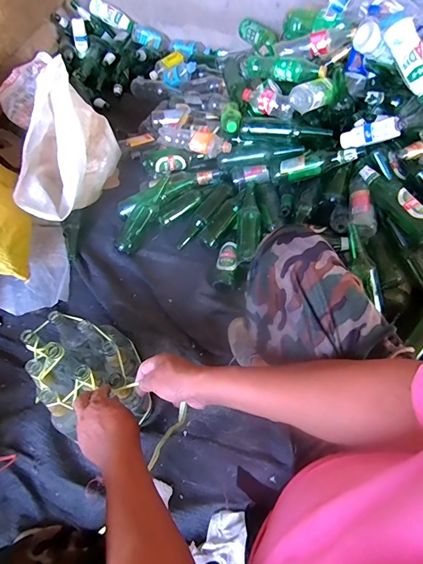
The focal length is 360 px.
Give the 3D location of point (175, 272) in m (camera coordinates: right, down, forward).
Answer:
(-0.105, -0.027, 1.039)

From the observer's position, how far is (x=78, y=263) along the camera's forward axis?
3.467 ft

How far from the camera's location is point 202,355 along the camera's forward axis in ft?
3.086

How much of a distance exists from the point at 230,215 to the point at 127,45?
94.3cm

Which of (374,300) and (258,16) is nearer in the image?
(374,300)

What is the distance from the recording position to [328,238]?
102.3 cm

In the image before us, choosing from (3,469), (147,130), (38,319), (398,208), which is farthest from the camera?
(147,130)

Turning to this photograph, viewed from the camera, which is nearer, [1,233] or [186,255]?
[1,233]

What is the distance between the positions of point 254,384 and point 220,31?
146.1cm

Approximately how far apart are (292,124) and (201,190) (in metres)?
0.325

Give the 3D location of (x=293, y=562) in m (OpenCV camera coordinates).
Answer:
(0.065, 0.222, 0.287)

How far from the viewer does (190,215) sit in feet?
3.641

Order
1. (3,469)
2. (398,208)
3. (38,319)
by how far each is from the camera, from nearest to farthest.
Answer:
(3,469) < (398,208) < (38,319)

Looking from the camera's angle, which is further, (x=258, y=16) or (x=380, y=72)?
(x=258, y=16)

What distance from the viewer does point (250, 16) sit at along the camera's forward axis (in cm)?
131.1

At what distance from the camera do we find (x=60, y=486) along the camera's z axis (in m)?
0.780

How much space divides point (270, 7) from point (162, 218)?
87.0cm

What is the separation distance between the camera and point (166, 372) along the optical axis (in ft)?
1.699

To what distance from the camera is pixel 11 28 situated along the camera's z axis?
1.306m

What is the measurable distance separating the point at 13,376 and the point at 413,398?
908 millimetres

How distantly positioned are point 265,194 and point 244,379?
2.349ft

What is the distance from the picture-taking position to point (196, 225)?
3.565 feet

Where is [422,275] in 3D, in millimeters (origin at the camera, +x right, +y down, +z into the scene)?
(546, -18, 930)
